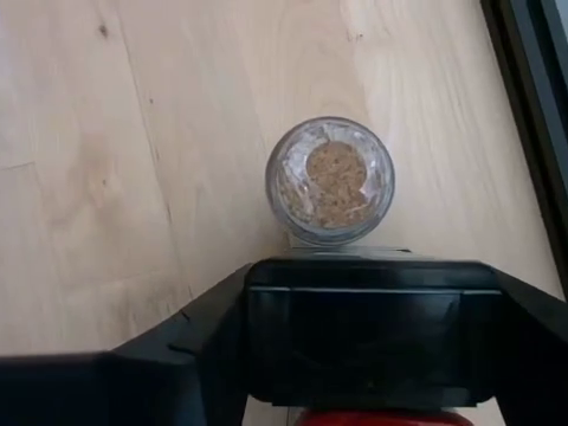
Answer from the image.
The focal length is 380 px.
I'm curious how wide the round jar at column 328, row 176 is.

Around 0.037 m across.

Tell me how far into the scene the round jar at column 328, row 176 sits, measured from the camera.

Roughly 0.107 m.

